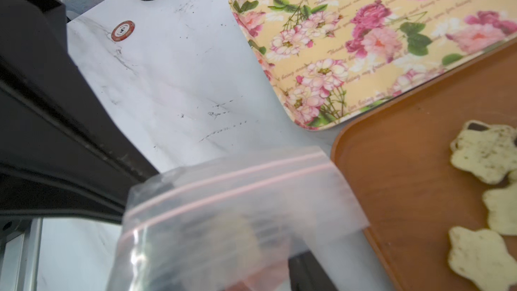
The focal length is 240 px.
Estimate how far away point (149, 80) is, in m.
0.296
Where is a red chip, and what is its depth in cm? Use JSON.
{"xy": [124, 29], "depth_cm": 37.1}
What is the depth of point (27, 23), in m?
0.066
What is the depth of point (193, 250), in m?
0.064
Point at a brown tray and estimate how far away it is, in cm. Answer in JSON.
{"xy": [417, 173], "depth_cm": 16.0}
